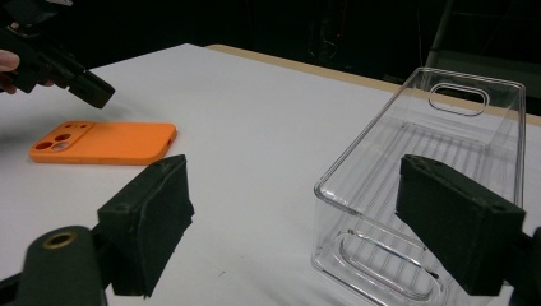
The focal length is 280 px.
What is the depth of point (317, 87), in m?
0.466
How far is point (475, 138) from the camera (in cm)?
32.5
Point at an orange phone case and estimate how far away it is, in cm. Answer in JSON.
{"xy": [83, 142], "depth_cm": 31.9}
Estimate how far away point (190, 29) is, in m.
1.336
